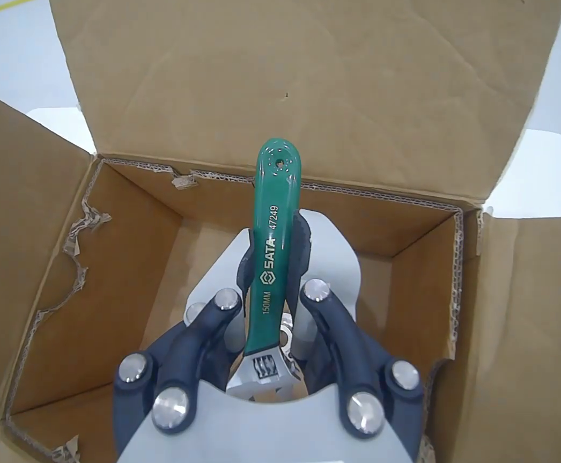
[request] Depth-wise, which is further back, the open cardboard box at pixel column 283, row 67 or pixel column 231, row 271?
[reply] The open cardboard box at pixel column 283, row 67.
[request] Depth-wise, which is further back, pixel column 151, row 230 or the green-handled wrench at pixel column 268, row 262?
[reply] Pixel column 151, row 230.
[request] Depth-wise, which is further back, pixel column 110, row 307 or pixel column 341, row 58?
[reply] Pixel column 110, row 307.
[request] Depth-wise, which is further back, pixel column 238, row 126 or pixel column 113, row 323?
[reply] Pixel column 113, row 323.
